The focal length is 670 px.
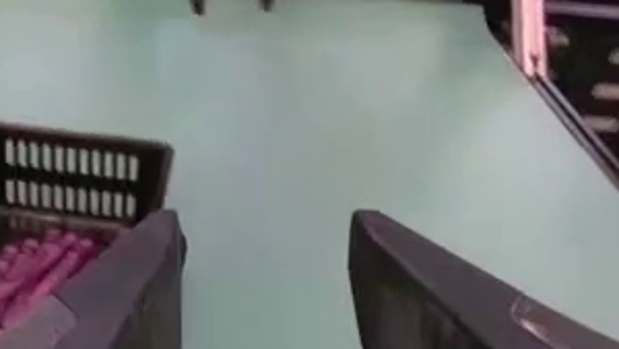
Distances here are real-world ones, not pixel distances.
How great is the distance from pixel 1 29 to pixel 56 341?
53.8 centimetres

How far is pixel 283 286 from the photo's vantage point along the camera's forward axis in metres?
0.374

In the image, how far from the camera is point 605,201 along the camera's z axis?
51.2 cm

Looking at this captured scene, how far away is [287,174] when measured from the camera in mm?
455

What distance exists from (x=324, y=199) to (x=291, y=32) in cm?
24.4

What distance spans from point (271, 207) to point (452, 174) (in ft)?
0.479

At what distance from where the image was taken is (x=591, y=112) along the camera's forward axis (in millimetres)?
861

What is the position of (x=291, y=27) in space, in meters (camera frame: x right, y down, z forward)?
(-0.019, -0.141, 0.642)

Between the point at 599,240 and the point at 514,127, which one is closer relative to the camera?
the point at 599,240

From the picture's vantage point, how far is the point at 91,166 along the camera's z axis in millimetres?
359

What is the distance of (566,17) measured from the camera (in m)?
0.782

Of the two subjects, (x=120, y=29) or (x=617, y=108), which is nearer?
(x=120, y=29)

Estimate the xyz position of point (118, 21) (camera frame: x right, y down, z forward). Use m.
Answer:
(-0.172, -0.138, 0.579)

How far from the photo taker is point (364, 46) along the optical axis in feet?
2.096

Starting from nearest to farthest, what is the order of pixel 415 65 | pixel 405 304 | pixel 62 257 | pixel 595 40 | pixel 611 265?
pixel 405 304 → pixel 62 257 → pixel 611 265 → pixel 415 65 → pixel 595 40

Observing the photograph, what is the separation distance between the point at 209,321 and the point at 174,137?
0.160 meters

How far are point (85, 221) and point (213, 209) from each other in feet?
0.259

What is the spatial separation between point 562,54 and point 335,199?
476mm

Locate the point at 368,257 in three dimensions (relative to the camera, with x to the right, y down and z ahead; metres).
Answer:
(0.008, 0.012, 0.098)

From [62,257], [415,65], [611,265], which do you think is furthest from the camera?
[415,65]

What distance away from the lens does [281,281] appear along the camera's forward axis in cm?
37.5

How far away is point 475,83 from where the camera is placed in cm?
62.4
